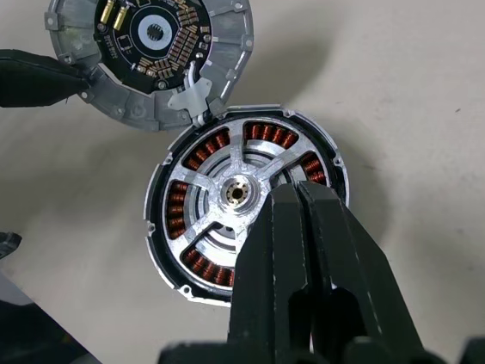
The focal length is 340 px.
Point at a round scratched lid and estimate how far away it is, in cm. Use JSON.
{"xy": [155, 24], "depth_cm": 16.9}
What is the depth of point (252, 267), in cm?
6.7
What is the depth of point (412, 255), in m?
0.158
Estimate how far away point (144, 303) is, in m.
0.188
